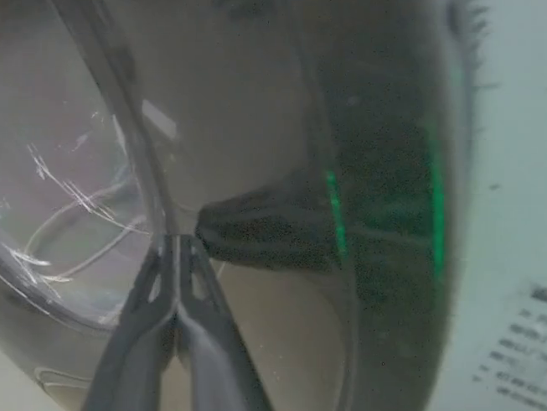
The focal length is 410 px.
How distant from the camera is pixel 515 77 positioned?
3.65 inches

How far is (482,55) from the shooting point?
93mm

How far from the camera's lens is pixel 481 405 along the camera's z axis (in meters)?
0.146

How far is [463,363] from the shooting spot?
5.48 inches

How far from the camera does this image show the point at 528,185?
0.103 meters

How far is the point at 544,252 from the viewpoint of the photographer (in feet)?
0.359

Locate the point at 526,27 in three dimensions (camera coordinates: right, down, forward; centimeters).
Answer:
(4.5, -3.2, 8.8)

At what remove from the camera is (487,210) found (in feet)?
0.362

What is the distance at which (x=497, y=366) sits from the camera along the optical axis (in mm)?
134

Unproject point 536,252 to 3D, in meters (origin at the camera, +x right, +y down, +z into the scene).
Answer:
(0.060, 0.011, 0.110)

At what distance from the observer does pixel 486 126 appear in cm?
10.0
